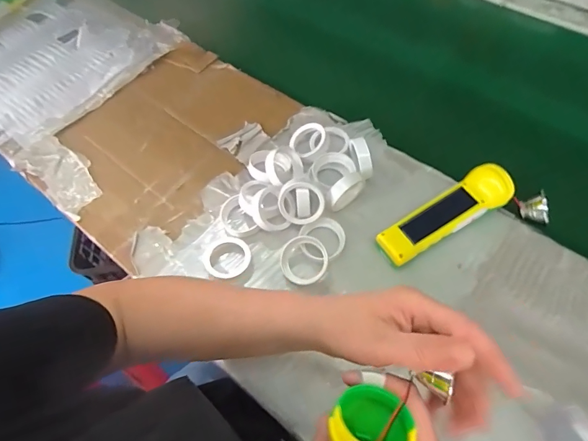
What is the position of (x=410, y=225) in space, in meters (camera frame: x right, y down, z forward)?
(0.129, 0.006, 0.415)

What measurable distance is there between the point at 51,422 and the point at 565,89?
2.400ft

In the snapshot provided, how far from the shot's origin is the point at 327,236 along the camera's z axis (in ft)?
1.457

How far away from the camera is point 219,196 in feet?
1.594

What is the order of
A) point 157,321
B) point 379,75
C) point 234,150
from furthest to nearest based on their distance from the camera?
1. point 379,75
2. point 234,150
3. point 157,321

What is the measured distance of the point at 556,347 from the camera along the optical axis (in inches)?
14.60

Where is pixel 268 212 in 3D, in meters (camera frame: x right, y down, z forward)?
(-0.031, -0.009, 0.445)

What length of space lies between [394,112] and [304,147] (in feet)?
0.814

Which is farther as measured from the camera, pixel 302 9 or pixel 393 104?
pixel 302 9

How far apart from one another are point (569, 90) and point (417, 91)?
22.4 centimetres

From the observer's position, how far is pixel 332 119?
1.746ft

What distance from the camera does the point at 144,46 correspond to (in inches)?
25.26

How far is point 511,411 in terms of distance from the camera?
34.8cm

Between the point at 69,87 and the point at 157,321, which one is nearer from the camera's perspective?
the point at 157,321

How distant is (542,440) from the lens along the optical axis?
1.106ft

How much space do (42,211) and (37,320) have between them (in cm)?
156.4

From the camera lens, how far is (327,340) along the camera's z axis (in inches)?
10.72

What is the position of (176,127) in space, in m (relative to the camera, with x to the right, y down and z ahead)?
(-0.172, -0.136, 0.549)

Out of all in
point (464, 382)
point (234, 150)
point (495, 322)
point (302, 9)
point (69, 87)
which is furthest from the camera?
point (302, 9)

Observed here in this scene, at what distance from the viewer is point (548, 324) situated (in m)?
0.381

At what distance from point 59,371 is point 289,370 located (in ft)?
0.668

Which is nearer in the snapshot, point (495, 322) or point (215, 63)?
point (495, 322)
